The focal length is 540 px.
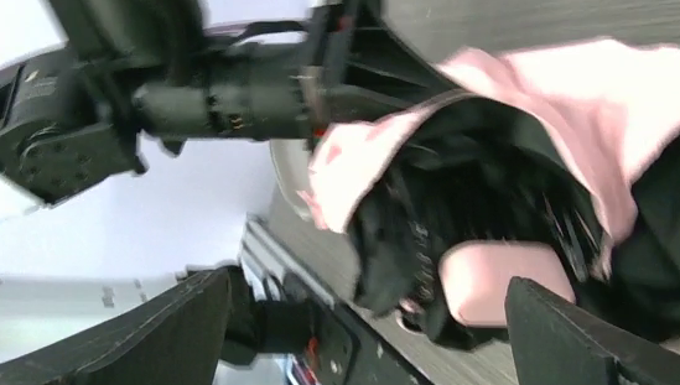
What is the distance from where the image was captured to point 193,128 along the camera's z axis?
31.7 centimetres

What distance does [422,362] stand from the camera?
41.2cm

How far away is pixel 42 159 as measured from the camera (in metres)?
0.31

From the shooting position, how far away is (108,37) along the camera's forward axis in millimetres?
280

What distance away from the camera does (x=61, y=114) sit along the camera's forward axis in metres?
0.30

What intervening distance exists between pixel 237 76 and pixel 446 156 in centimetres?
12.7

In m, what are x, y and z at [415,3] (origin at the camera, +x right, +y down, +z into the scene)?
(0.071, -0.177, 0.508)

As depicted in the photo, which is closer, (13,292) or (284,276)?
(13,292)

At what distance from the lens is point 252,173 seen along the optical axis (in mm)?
844

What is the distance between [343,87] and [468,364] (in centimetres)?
22.0

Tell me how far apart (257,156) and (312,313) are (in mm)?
337

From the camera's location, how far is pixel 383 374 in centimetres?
45.7

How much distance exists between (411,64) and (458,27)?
183 mm

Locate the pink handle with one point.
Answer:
(494,282)

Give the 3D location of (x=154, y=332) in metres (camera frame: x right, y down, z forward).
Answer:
(-0.035, 0.027, 0.103)

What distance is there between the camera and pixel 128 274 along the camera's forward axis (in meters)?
0.81

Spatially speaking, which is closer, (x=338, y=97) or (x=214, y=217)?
(x=338, y=97)

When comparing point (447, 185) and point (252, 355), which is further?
point (252, 355)
